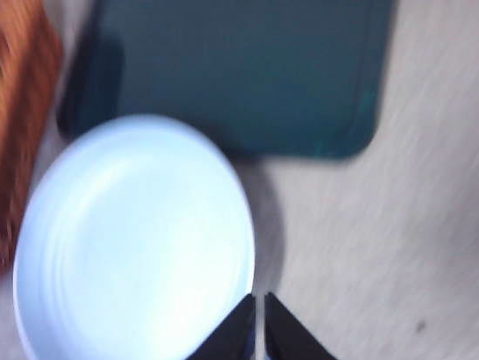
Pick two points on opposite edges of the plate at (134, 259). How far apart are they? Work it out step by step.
Actual size ≈ 19.5 cm
Edge pixels: (26, 354), (223, 157)
Size in the image = sqrt((223 - 26)^2 + (354 - 157)^2) = 279 px
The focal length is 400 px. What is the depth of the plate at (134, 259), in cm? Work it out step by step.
Distance from the camera = focal length * actual size / size in the image = 400 * 19.5 / 279 = 28.0 cm
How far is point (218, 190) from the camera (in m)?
0.270
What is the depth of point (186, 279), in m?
0.272
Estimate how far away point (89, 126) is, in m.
0.329
